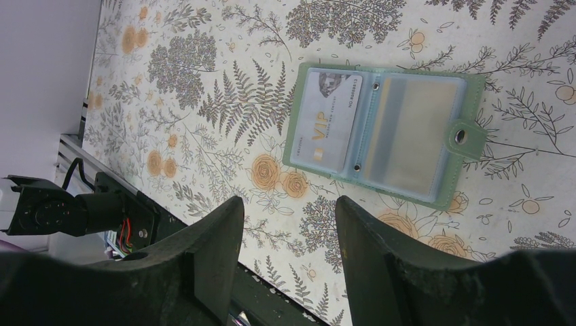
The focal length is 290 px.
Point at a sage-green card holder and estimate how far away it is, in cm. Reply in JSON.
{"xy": [384, 132], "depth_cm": 24.1}
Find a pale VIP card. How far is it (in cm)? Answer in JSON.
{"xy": [329, 105], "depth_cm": 26.9}
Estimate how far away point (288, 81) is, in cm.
30.7
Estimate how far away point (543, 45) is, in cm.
19.3
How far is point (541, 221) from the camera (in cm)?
19.4
